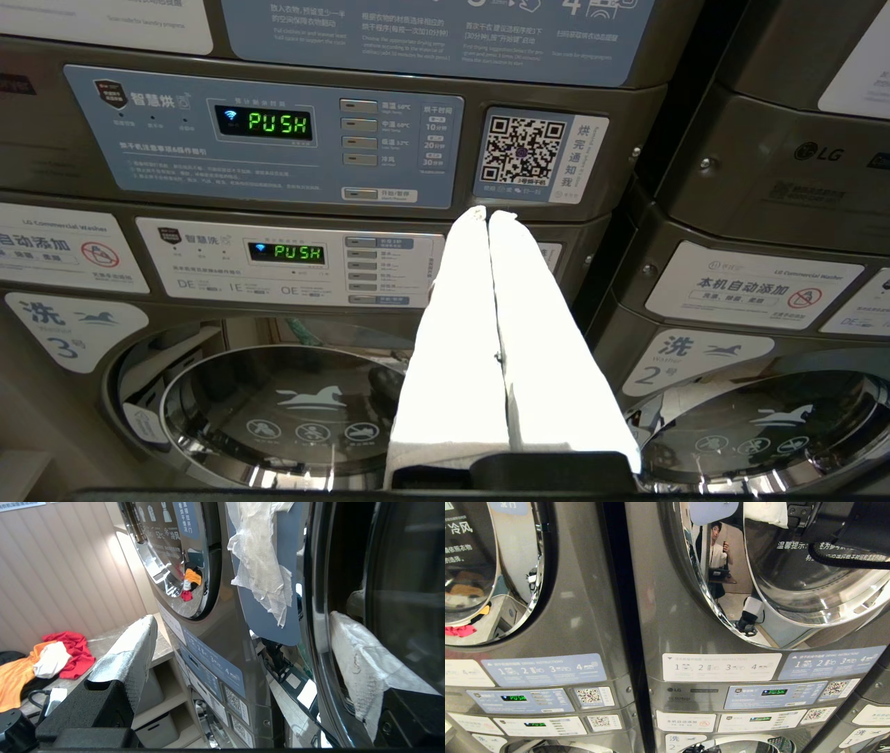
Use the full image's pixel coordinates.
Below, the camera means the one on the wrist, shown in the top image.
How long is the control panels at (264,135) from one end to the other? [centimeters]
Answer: Best guess, 28.0cm.
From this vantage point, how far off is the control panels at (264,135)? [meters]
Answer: I'd estimate 0.352m.
